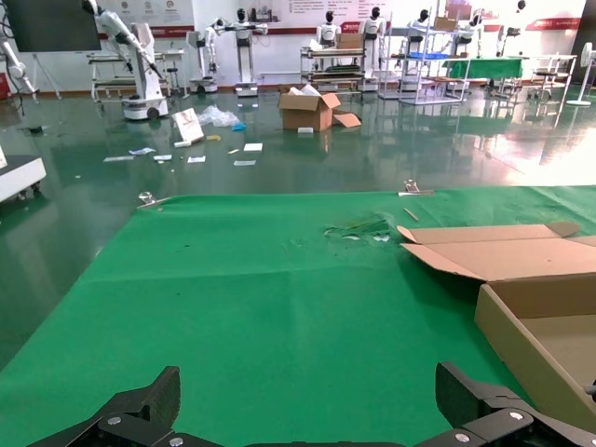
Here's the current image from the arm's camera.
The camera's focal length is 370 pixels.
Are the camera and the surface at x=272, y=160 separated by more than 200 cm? yes
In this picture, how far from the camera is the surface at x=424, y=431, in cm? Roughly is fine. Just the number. 30
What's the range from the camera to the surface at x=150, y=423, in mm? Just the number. 112
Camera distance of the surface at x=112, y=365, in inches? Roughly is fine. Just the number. 15
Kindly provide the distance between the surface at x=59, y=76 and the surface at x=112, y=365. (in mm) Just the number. 6720
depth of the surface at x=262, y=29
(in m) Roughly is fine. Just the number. 5.25
